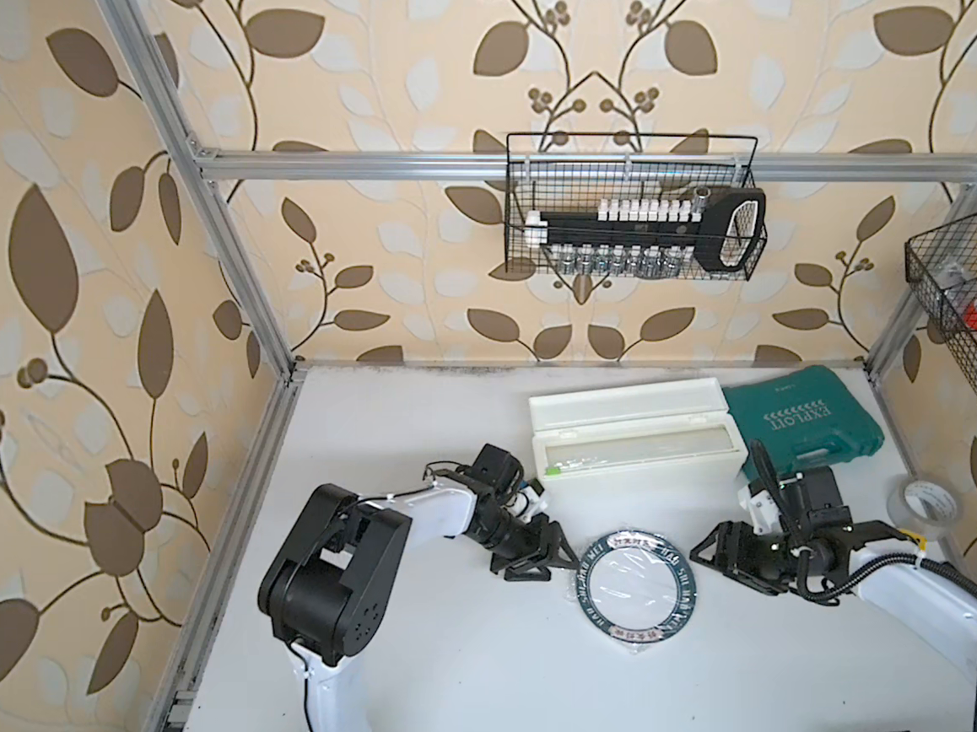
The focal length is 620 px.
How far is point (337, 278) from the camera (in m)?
1.11
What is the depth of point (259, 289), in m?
1.13
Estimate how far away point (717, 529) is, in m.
0.82
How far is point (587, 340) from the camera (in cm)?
123.2
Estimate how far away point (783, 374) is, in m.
1.18
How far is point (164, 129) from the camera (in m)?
0.88
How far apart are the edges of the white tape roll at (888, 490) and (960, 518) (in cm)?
11.8
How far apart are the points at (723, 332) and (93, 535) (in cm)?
105.7
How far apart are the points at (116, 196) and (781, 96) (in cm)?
90.1
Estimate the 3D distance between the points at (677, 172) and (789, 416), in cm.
45.2
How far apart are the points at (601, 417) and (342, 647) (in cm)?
63.2
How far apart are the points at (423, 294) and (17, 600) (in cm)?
72.7
